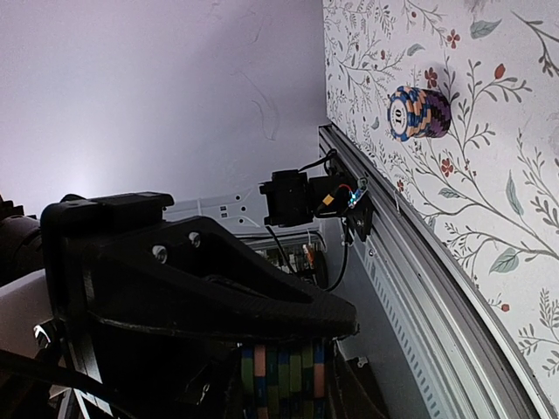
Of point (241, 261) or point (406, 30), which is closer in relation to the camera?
point (241, 261)

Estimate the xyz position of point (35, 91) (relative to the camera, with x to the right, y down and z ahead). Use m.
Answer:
(-0.571, -0.271, 0.490)

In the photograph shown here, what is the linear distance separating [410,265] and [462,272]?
3.74 inches

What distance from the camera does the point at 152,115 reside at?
58.1cm

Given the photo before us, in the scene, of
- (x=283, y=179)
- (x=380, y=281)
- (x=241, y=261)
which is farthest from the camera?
(x=283, y=179)

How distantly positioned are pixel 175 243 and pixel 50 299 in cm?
5.3

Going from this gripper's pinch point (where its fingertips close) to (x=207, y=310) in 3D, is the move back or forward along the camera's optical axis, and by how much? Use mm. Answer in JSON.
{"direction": "back", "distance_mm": 20}

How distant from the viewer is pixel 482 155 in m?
0.172

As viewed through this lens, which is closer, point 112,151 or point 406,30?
point 406,30

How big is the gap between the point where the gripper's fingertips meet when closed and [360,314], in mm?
457

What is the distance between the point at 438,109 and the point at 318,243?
0.627 m

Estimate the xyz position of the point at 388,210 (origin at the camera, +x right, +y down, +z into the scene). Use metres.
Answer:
(0.132, 0.004, 0.353)

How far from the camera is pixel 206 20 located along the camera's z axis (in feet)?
1.627

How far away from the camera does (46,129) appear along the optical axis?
1.780 ft

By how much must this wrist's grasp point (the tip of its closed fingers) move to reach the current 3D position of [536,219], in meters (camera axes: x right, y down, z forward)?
(0.147, -0.046, 0.035)

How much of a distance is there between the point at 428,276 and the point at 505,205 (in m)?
0.132

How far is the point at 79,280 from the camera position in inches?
2.89

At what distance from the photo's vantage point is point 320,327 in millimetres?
77

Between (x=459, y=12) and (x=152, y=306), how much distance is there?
0.246 metres

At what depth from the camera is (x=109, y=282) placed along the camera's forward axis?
7.0cm

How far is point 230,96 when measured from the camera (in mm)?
586

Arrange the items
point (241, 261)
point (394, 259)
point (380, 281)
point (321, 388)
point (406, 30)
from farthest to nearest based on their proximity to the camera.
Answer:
point (380, 281)
point (394, 259)
point (406, 30)
point (241, 261)
point (321, 388)

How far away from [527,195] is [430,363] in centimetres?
21.1

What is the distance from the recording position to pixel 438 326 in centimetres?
24.7

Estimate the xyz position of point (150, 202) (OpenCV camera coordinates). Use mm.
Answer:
(-55, -2, 118)

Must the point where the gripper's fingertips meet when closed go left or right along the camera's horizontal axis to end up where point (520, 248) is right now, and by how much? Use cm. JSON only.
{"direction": "right", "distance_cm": 14.8}

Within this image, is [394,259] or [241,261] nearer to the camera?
[241,261]
